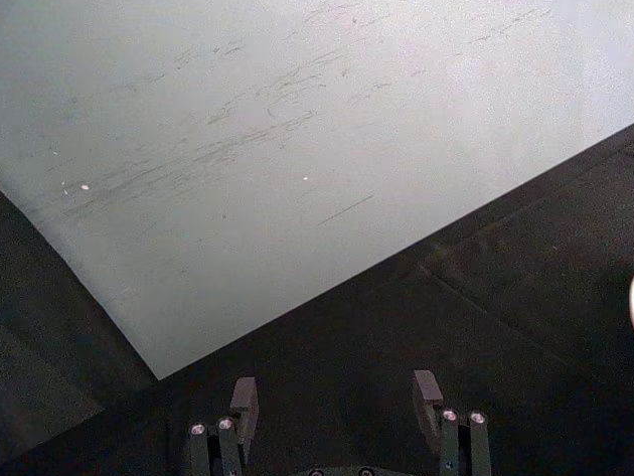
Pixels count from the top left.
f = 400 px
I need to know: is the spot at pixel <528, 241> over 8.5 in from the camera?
Yes.
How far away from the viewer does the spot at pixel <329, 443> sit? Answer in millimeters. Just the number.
284
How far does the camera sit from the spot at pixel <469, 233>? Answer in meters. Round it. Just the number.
0.44
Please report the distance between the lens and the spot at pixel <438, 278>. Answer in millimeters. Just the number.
394
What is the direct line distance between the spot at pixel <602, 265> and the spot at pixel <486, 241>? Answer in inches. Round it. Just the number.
4
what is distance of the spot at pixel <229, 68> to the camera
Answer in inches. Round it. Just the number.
24
